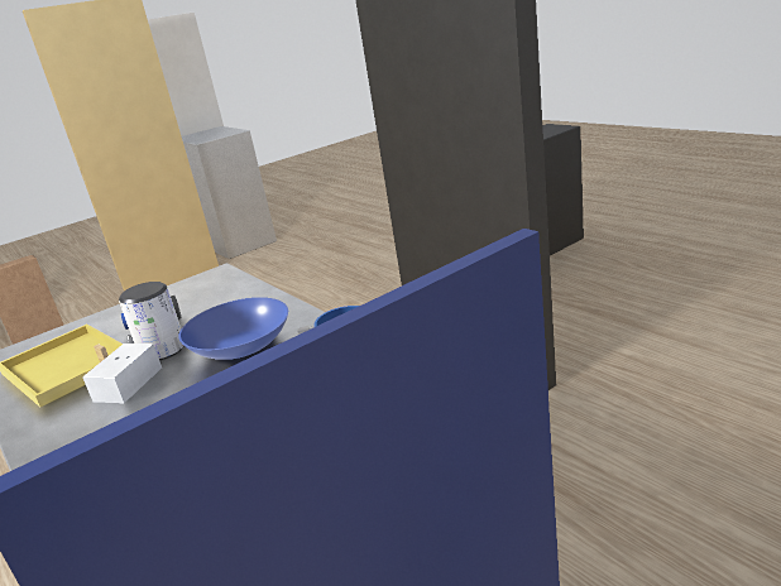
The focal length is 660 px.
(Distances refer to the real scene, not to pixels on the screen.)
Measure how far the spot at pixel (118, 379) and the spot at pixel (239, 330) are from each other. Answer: 0.22 m
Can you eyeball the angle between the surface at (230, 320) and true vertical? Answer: 47°
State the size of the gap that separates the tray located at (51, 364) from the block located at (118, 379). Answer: 0.02 m
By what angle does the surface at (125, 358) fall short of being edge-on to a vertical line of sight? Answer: 89°
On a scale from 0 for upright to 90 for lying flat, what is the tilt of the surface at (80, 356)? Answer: 90°
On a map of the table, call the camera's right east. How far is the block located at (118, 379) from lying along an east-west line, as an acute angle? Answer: 73°
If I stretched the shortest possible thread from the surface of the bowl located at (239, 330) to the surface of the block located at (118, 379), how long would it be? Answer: 0.04 m
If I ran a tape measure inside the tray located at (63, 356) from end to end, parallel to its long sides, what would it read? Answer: 0.17 m
